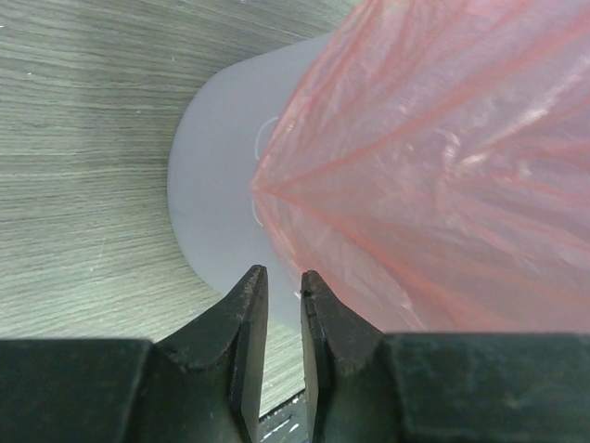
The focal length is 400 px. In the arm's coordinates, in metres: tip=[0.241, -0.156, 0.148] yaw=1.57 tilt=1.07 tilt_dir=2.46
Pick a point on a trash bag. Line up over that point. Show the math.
Trash bag: at (468, 183)
Going straight down, the gripper lands at: (113, 237)
Offset right in the picture ≈ 0.020 m
Offset up in the picture ≈ 0.034 m
Picture right, in the arm's axes = (cos(yaw), sin(yaw)) = (cos(1.57), sin(1.57)) = (0.001, 1.000)
Picture up, in the arm's axes = (-sin(yaw), cos(yaw)) = (-1.000, 0.001)
Move = offset right × picture right + offset up × picture up = 0.020 × (0.001, 1.000) + 0.034 × (-1.000, 0.001) = (-0.034, 0.020) m
Goal = tip + move = (0.241, -0.156) + (-0.034, 0.020) = (0.207, -0.136) m
Distance to move = √((-0.034)² + 0.020²) = 0.039 m
Lined up before moving (within 0.02 m)? 0.039 ≥ 0.02, so no
